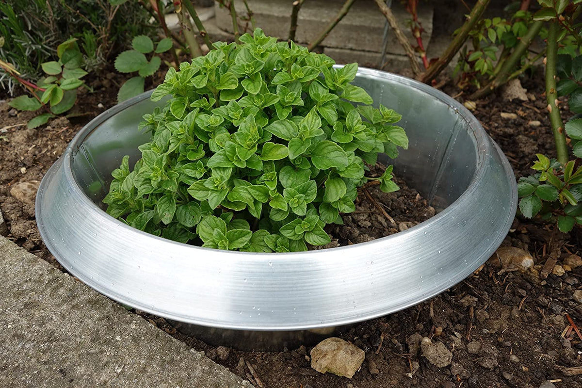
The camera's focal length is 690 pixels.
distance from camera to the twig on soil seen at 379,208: 714 mm.
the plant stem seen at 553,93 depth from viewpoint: 693 mm.
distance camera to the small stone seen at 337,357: 583 mm.
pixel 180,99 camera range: 587 mm.
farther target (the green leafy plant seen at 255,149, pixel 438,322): Pixel 438,322.
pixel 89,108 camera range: 915 mm.
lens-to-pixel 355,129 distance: 574 mm.
